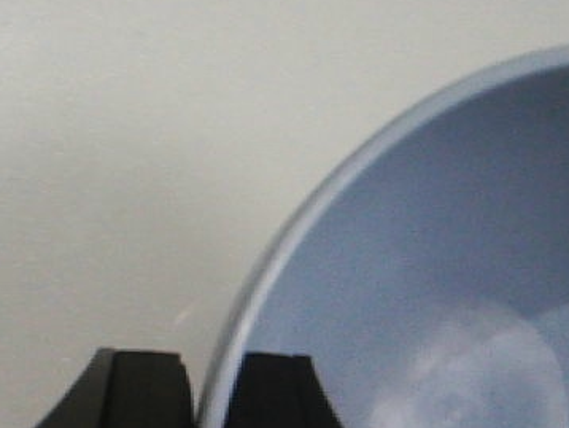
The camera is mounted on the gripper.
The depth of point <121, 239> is 293 millimetres.
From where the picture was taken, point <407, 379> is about 166 millimetres away.
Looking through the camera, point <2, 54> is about 298 millimetres away.
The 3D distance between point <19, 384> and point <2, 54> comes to 126 millimetres.
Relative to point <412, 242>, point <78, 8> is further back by 151 millimetres.
